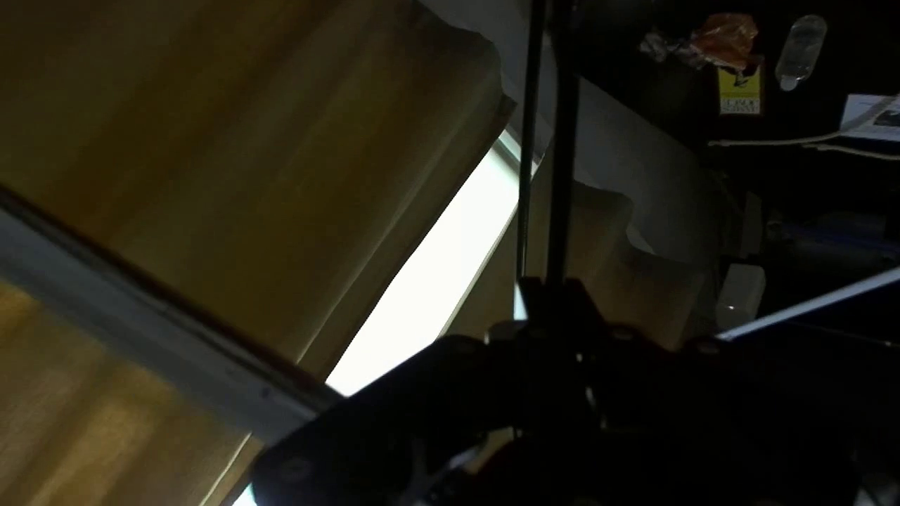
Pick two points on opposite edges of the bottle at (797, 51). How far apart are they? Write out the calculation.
True size ≈ 6.7 cm
Opposite edges: (784, 46), (816, 58)
Size in the image = √((816 - 784)² + (58 - 46)²) = 34 px
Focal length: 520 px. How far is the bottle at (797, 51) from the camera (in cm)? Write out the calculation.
Depth = focal length × true size / size in the image = 520 × 6.7 / 34 = 102.5 cm
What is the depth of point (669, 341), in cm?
145.2
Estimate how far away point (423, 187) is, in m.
1.15
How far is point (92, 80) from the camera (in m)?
0.83
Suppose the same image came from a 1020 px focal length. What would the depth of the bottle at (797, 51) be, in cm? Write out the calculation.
Depth = focal length × true size / size in the image = 1020 × 6.7 / 34 = 201.0 cm
